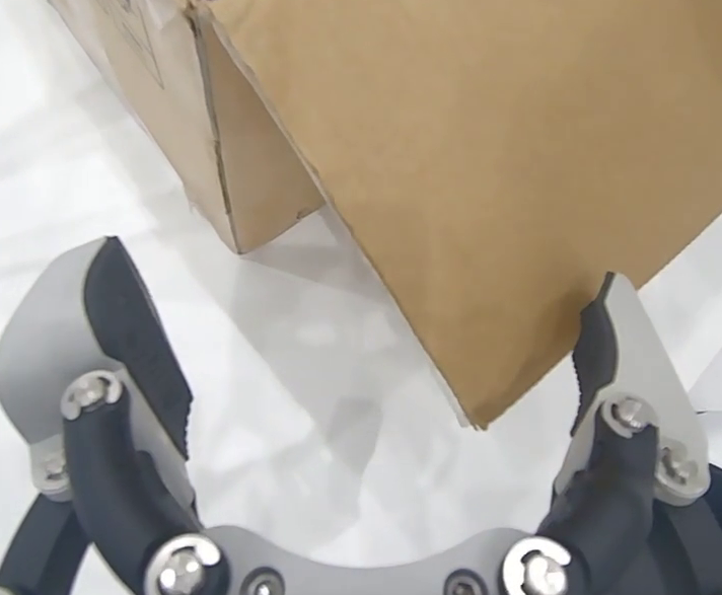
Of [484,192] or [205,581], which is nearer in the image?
[205,581]

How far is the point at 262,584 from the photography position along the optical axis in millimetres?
63

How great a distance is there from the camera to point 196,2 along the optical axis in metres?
0.103

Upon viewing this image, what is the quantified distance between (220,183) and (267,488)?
0.140 m

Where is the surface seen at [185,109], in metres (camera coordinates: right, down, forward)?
(-0.058, -0.062, 0.153)

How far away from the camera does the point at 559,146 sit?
0.130 meters

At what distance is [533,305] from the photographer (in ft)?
0.408

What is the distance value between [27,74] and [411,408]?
285 millimetres

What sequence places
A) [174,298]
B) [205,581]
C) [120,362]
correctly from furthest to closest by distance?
[174,298] > [120,362] > [205,581]

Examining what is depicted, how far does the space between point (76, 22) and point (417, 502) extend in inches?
11.73

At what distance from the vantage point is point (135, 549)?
0.224 ft

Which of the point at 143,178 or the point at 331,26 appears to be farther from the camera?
the point at 143,178

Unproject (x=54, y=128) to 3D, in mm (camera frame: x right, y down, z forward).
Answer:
(-170, -93, 256)

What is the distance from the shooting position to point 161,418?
0.098 metres

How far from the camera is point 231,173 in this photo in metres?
0.176

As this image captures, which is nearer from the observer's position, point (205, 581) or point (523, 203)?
point (205, 581)

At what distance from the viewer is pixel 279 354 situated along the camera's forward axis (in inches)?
9.68

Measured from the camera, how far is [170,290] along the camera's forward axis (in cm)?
24.5

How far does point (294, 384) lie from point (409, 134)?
0.518 feet

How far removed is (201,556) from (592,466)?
2.38 inches

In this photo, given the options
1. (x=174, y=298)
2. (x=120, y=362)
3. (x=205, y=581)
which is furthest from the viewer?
(x=174, y=298)

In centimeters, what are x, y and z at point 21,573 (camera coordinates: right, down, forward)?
(-5.3, 4.3, 7.7)

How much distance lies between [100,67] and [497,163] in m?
0.239
